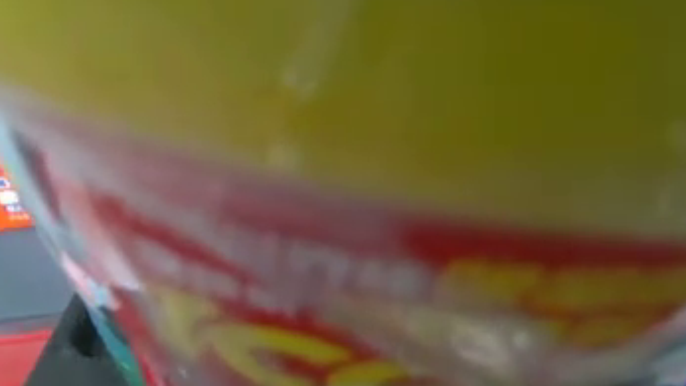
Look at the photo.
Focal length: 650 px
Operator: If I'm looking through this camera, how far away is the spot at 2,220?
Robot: I'd say 36.1 cm.
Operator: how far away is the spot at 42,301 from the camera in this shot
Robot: I'd estimate 33.6 cm.
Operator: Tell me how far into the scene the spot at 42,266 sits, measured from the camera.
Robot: The camera is 35.2 cm from the spot at 42,266.
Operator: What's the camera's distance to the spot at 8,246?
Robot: Its depth is about 36.3 cm.
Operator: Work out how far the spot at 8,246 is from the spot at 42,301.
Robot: Best guess: 5.1 cm.
